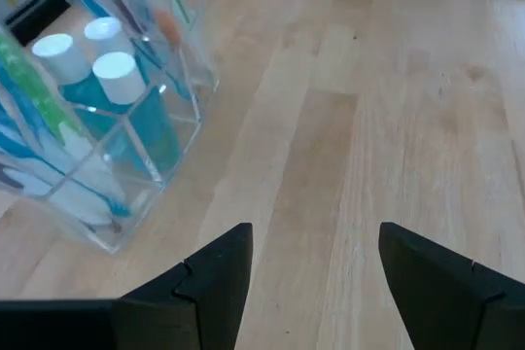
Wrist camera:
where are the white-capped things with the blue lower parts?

they're in the clear divided holder.

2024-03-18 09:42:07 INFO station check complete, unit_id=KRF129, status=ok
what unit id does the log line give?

KRF129

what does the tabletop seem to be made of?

light-coloured wood

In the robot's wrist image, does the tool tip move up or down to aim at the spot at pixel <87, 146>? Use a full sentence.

In the camera picture, the vertical way to aim at the spot at pixel <87, 146> is up.

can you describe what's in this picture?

a black two-fingered gripper is over a pale wooden surface, with a clear divided holder full of blue, white and green items at the upper left.

